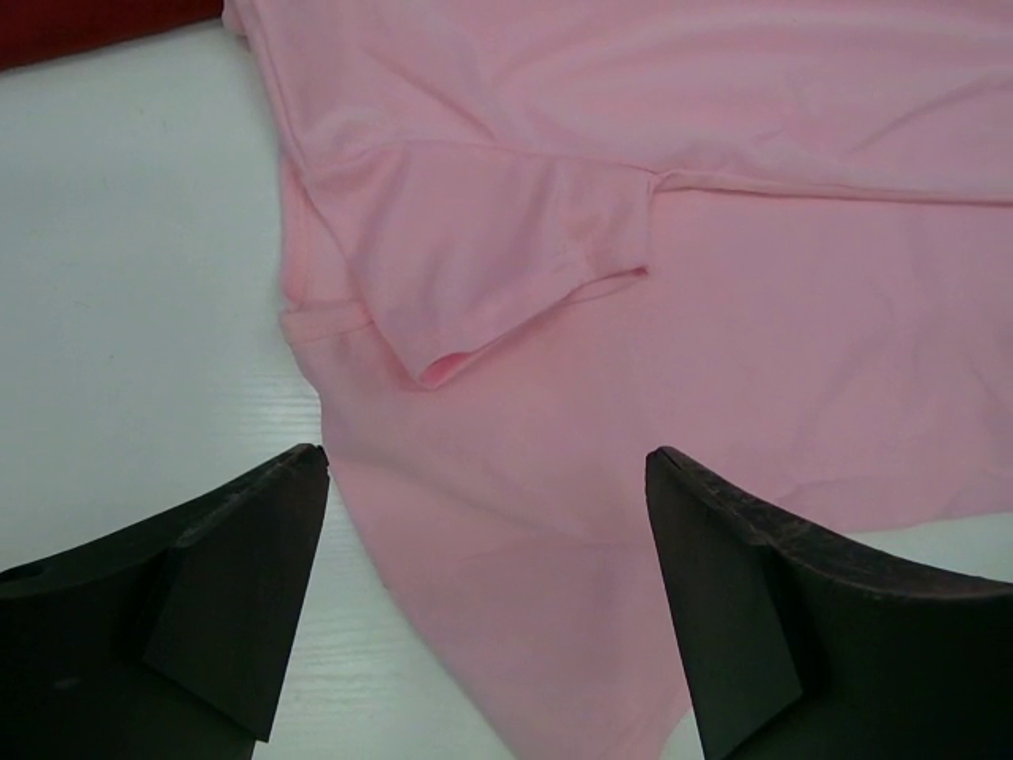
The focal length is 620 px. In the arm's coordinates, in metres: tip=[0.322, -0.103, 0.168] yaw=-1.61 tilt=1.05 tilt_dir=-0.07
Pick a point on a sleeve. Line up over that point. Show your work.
Sleeve: pixel (466, 228)
Spot straight below the gripper: (482, 473)
Error right in the picture ~ -0.008 m
Error up in the picture ~ 0.122 m
Picture right, in the arm's axes = (cos(yaw), sin(yaw)) = (cos(-1.61), sin(-1.61)) = (-0.039, -0.999)
Picture up, in the arm's axes = (-sin(yaw), cos(yaw)) = (0.999, -0.039)
Move = error right * picture right + error up * picture up = -0.008 * (-0.039, -0.999) + 0.122 * (0.999, -0.039) = (0.122, 0.003) m
Goal = tip + move = (0.322, -0.103) + (0.122, 0.003) = (0.444, -0.100) m
Length of the move = sqrt(0.122**2 + 0.003**2) = 0.122 m
Lined up already (within 0.02 m)? 0.122 >= 0.02, so no
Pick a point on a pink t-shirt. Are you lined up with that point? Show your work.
Pink t-shirt: pixel (595, 233)
Spot straight below the gripper: (482, 473)
Error right in the picture ~ 0.057 m
Error up in the picture ~ 0.119 m
Picture right, in the arm's axes = (cos(yaw), sin(yaw)) = (cos(-1.61), sin(-1.61)) = (-0.039, -0.999)
Picture up, in the arm's axes = (-sin(yaw), cos(yaw)) = (0.999, -0.039)
Move = error right * picture right + error up * picture up = 0.057 * (-0.039, -0.999) + 0.119 * (0.999, -0.039) = (0.117, -0.062) m
Goal = tip + move = (0.322, -0.103) + (0.117, -0.062) = (0.439, -0.165) m
Length of the move = sqrt(0.117**2 + (-0.062)**2) = 0.132 m
Lined up (within 0.02 m)? 0.132 >= 0.02, so no
